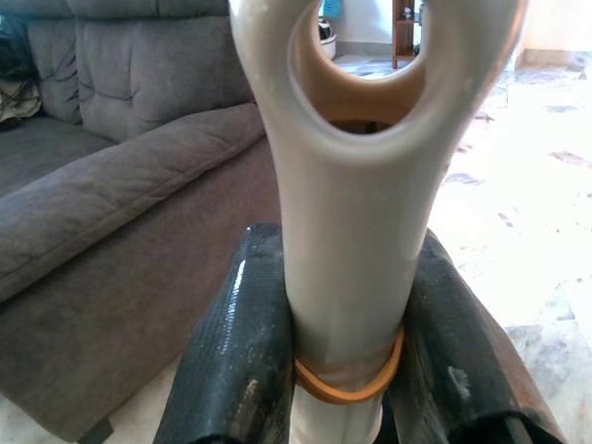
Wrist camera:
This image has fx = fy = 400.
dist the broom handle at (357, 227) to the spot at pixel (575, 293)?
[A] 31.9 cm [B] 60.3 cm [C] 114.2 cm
C
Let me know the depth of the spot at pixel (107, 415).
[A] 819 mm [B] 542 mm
A
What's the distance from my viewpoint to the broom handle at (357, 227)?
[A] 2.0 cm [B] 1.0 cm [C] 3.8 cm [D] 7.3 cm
D
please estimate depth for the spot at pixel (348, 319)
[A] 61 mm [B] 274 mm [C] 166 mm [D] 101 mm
A
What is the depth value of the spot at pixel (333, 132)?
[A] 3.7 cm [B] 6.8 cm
B
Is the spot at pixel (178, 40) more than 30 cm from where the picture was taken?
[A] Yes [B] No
A
